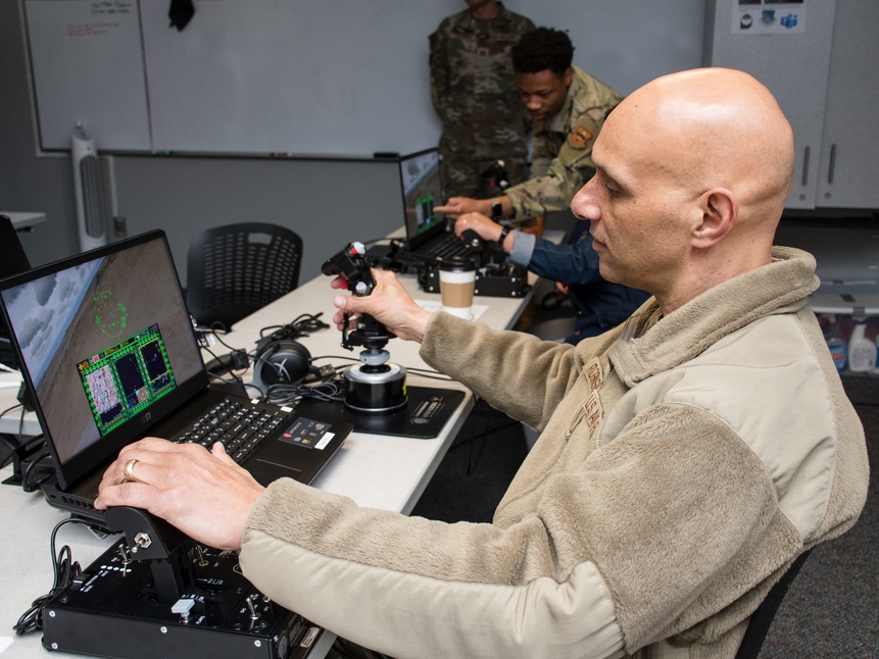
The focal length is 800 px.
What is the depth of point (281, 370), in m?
1.650
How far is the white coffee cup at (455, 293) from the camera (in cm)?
223.0
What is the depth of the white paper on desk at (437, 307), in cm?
235.4
